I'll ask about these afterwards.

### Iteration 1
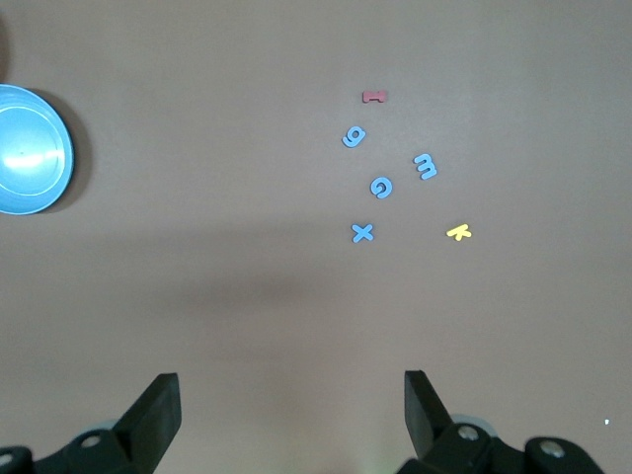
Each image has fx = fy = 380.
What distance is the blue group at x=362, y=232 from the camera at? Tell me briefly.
Around 60.7 centimetres.

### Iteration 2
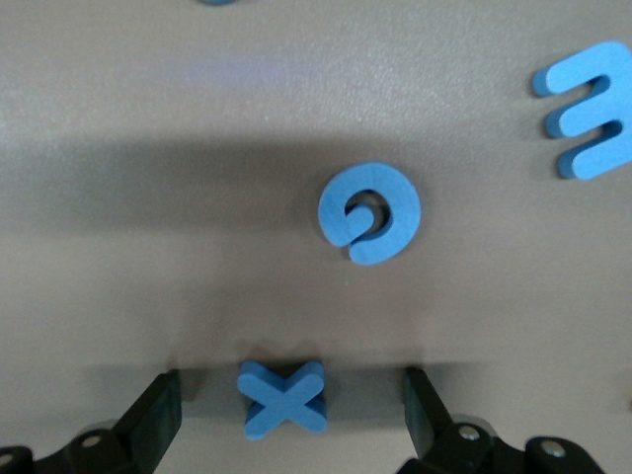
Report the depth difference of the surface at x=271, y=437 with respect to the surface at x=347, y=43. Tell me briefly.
Roughly 3.4 centimetres.
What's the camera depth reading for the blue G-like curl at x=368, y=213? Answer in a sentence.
It's roughly 11.9 centimetres from the lens.
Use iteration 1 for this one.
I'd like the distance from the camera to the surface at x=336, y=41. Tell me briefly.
Estimated at 56.3 centimetres.
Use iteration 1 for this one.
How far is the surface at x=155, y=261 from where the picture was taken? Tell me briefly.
Close to 63.5 centimetres.
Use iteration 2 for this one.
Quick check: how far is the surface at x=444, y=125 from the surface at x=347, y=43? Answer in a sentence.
They're about 3.9 centimetres apart.
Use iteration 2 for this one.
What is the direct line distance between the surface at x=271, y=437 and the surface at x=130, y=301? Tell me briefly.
~7.5 centimetres
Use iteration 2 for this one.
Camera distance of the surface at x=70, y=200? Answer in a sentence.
Its depth is about 12.6 centimetres.
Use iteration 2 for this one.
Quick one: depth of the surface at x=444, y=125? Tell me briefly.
Looks like 11.9 centimetres.
